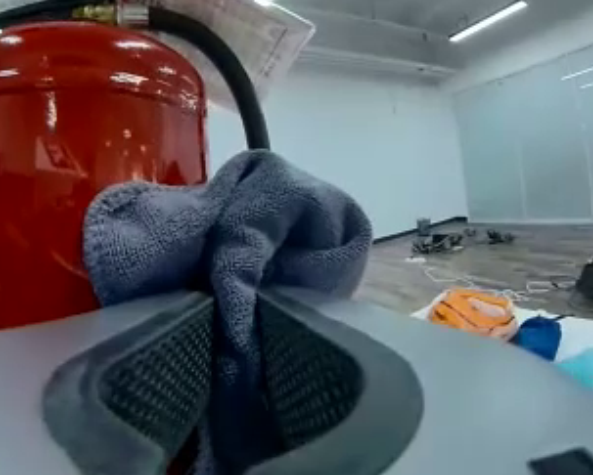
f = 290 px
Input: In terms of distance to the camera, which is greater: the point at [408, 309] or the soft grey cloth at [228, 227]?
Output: the point at [408, 309]
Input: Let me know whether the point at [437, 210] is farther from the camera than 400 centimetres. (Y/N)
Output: Y
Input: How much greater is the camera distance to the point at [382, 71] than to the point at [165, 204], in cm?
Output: 414 centimetres
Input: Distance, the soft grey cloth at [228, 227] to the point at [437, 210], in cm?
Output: 541 centimetres
